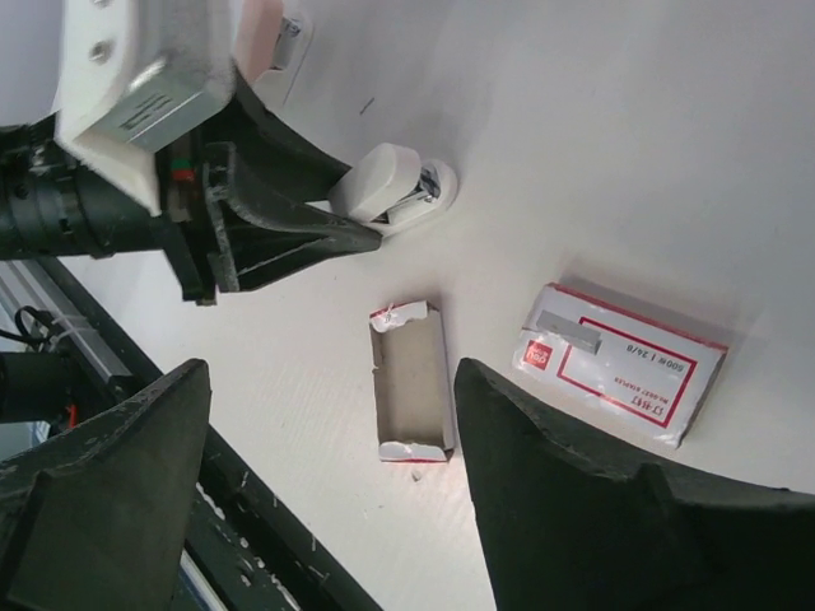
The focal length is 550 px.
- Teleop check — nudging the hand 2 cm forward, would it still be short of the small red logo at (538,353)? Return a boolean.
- True
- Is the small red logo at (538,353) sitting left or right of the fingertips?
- Easy: right.
